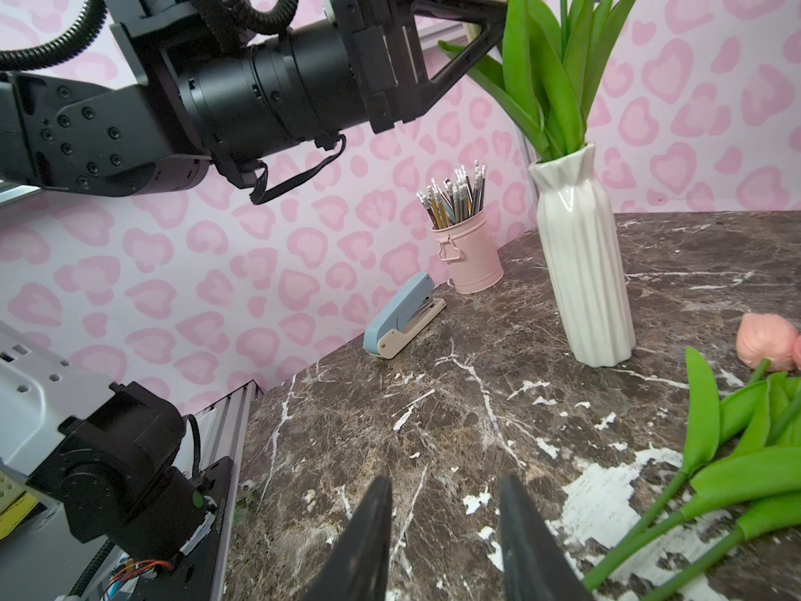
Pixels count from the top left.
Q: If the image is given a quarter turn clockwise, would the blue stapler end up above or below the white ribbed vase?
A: Above.
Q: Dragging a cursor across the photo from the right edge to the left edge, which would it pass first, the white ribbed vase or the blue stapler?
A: The white ribbed vase.
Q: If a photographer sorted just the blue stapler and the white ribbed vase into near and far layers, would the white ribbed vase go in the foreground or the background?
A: The foreground.
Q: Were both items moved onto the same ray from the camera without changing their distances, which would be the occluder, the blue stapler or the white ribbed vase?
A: The white ribbed vase.
